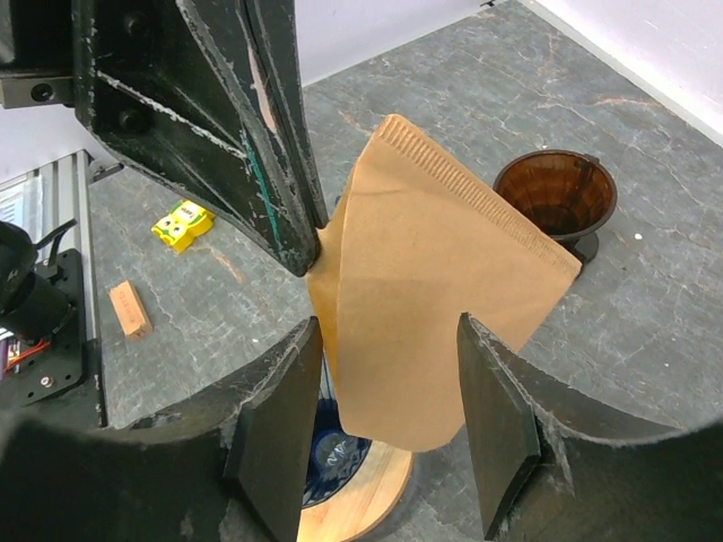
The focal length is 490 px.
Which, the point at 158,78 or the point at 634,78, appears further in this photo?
the point at 634,78

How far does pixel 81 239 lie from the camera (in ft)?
2.146

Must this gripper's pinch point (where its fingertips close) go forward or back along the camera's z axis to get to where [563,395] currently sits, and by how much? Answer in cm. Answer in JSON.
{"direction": "back", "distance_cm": 6.4}

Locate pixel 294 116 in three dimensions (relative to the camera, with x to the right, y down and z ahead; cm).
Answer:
(-1.9, -4.4, 14.0)

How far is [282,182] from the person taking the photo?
137 millimetres

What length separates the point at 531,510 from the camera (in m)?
0.071

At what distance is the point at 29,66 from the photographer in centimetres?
14.5

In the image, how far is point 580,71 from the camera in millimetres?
617

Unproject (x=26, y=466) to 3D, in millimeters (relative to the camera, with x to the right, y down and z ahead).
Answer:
(-24, 14, 37)

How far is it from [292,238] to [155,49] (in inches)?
2.67

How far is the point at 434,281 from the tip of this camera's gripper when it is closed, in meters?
0.020

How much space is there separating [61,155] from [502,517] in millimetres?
861

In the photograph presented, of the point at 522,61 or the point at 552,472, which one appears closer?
the point at 552,472

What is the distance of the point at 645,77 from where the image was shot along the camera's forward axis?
579mm

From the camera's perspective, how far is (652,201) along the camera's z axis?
0.485 m

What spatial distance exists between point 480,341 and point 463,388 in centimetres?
2.2

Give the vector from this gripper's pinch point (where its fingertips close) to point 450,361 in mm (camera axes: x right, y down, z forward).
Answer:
(22, 14, 19)

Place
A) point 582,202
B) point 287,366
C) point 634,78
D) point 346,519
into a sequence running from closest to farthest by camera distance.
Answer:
point 287,366
point 346,519
point 582,202
point 634,78

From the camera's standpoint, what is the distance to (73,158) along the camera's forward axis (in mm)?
760

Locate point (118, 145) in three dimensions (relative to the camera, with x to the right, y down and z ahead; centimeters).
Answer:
(-7.5, -3.9, 15.5)

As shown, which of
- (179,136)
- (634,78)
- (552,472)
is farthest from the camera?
(634,78)

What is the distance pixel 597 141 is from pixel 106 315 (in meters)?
0.596

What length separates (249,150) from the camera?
13.9 cm

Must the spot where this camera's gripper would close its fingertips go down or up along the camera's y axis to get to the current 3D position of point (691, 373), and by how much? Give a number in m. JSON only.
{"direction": "down", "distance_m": 0.068}

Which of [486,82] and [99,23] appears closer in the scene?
[99,23]

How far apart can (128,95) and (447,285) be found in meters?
0.113

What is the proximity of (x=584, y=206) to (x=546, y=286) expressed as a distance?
0.315 m
